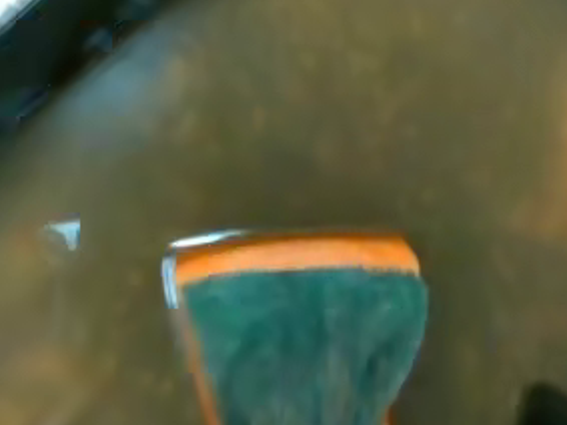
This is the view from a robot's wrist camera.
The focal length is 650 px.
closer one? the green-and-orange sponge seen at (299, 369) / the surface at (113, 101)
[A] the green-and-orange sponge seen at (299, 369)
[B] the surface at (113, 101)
[A]
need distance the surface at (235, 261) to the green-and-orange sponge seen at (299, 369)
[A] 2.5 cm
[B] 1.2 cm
[A]
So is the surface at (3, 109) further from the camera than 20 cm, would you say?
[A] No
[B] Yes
[A]
